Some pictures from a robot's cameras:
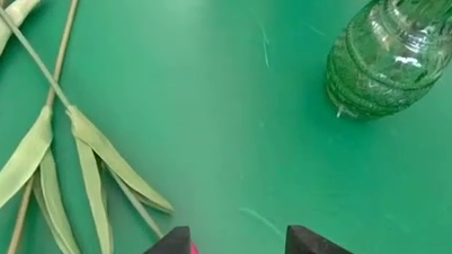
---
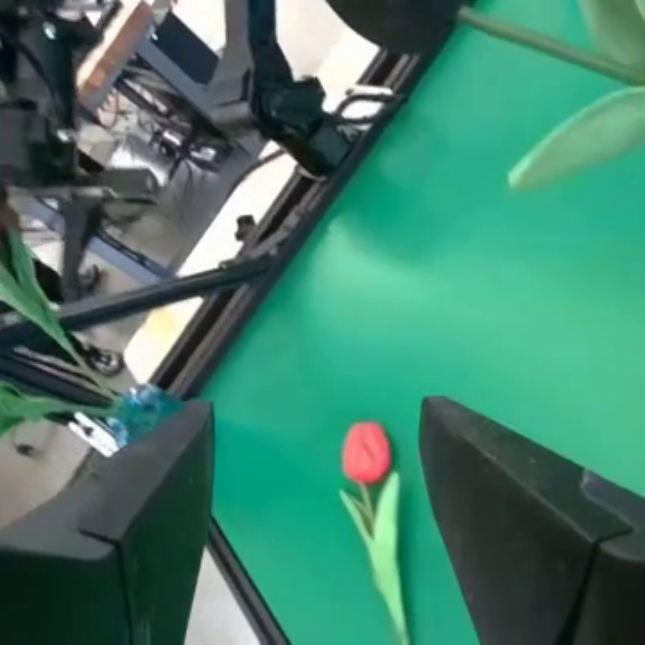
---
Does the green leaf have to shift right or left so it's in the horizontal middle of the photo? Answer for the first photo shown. right
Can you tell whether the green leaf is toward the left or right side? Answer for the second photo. right
